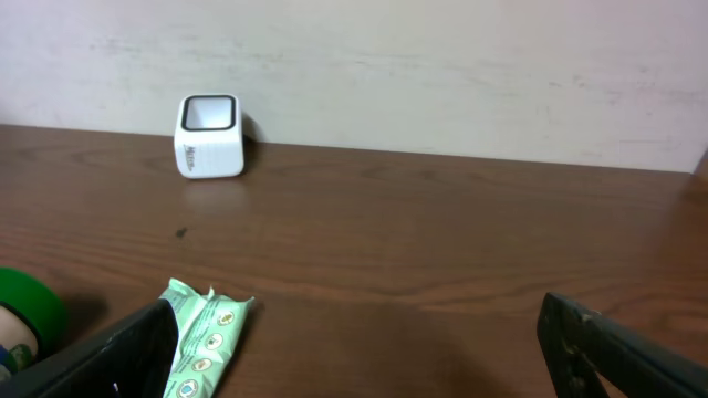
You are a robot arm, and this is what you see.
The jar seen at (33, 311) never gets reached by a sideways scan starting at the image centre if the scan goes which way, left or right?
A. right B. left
A. right
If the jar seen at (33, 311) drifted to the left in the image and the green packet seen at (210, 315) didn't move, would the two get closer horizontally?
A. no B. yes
A. no
